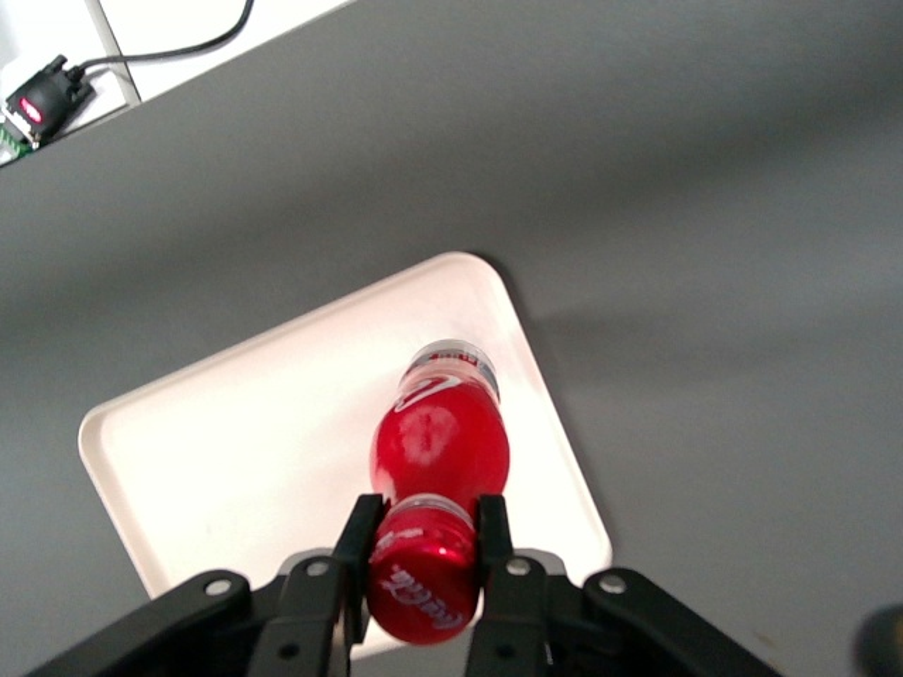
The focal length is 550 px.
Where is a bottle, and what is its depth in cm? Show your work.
Location: (440, 440)
Edge pixels: (376, 490), (499, 493)
Size in the image = √((499 − 376)² + (493 − 490)²) = 123 px
Actual size ≈ 3.8 cm
Depth = focal length × actual size ÷ size in the image = 550 × 3.8 ÷ 123 = 17.0 cm
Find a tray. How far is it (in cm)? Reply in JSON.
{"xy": [227, 464], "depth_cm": 42.9}
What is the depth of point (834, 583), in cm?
38.8
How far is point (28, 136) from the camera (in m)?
0.41
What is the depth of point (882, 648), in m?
0.39
